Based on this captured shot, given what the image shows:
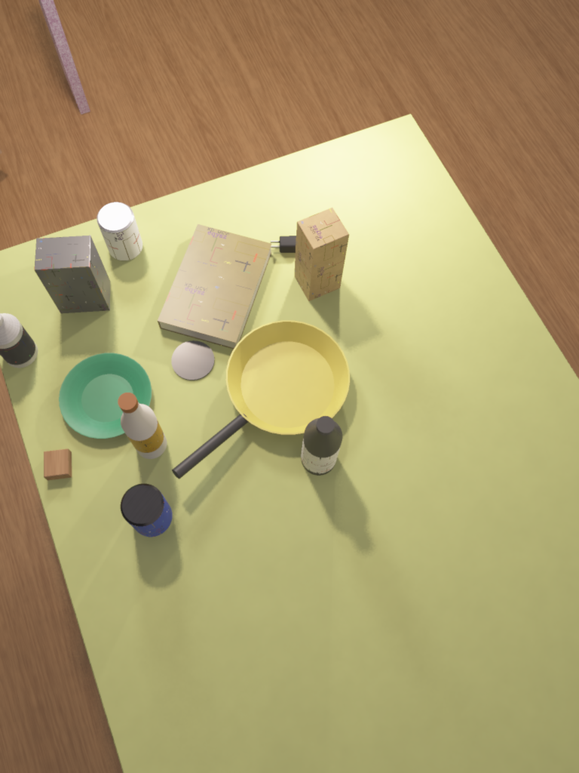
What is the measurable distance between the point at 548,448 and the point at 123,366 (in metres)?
0.848

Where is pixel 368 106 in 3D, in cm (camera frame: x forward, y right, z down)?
(264.2, 30.3, -107.5)

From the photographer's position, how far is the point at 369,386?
137.1cm

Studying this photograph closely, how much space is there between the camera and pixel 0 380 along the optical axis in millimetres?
2190

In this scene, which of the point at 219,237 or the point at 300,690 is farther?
the point at 219,237

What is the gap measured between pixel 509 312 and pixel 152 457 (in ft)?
2.587

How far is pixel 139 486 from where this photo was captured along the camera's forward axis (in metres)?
1.174

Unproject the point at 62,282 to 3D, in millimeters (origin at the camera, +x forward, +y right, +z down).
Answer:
(1309, -432, -198)

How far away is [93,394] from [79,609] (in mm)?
403

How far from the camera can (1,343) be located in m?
1.273

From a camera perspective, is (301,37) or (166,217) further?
(301,37)

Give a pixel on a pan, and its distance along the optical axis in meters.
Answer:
(280, 383), 1.366 meters

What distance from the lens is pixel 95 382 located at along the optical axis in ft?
4.458

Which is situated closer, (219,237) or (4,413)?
(219,237)

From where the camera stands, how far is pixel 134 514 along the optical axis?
45.53 inches

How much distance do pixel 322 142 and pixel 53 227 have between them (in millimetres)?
1028

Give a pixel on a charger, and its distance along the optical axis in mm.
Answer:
(286, 244), 1460 mm

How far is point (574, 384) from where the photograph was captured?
1.381 meters

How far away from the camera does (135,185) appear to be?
2.484 metres
